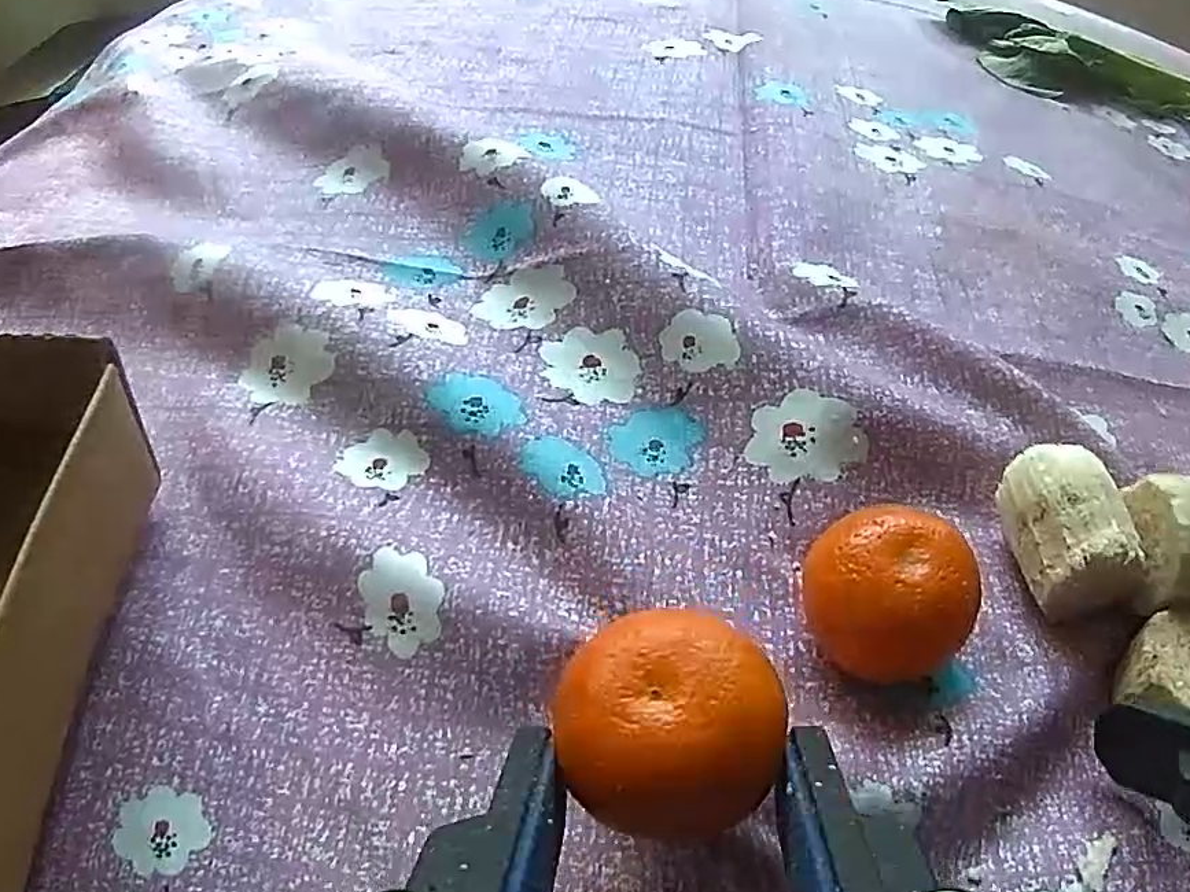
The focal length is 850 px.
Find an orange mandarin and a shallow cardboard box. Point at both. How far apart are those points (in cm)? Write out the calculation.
Orange mandarin: pixel (674, 723), depth ≈ 10.8 cm
Shallow cardboard box: pixel (32, 570), depth ≈ 11.0 cm
Offset across the image ≈ 10.8 cm
Depth offset = 11.0 - 10.8 = 0.2 cm
Distance = √(offset across the image² + depth offset²) = √(10.8² + 0.2²) = 10.8 cm
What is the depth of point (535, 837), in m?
0.10
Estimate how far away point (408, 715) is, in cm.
14.7
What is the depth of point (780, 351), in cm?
19.3
